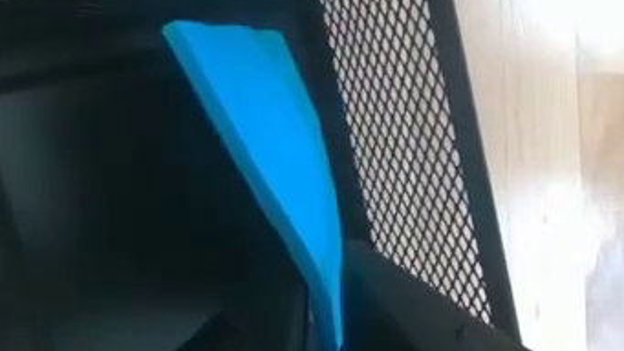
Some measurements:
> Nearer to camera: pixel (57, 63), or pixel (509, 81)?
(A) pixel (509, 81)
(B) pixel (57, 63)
B
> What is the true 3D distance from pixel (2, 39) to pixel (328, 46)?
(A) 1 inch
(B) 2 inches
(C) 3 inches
C
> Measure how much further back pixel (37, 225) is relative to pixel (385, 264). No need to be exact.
1 inch
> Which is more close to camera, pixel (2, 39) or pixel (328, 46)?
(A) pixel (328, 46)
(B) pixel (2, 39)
B
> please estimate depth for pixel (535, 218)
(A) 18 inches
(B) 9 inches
B
